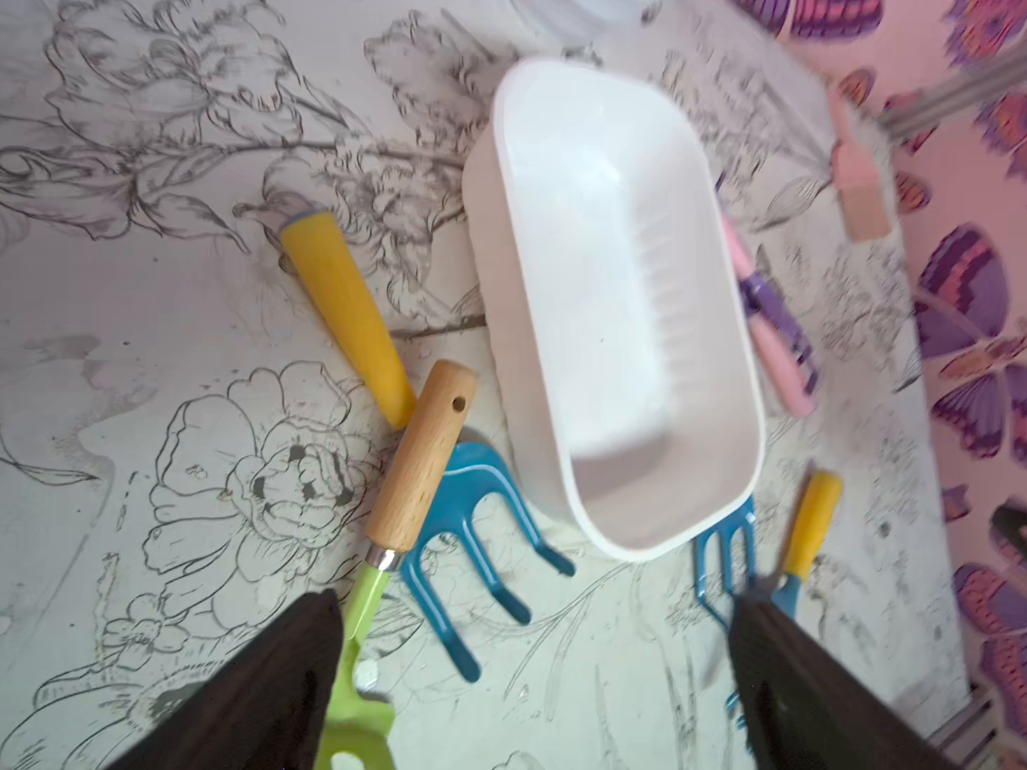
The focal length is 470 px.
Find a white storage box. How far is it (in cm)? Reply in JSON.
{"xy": [609, 289], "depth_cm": 32.9}
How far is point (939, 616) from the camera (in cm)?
54.0
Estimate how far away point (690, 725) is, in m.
0.314
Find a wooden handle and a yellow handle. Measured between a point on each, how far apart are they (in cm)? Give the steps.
Wooden handle: pixel (413, 478), depth ≈ 20.4 cm
Yellow handle: pixel (310, 236), depth ≈ 20.8 cm
Offset across the image ≈ 10.9 cm
Depth offset = 20.8 − 20.4 = 0.4 cm
Straight-line distance = √(offset across the image² + depth offset²) = √(10.9² + 0.4²) = 10.9 cm
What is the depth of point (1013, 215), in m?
0.583
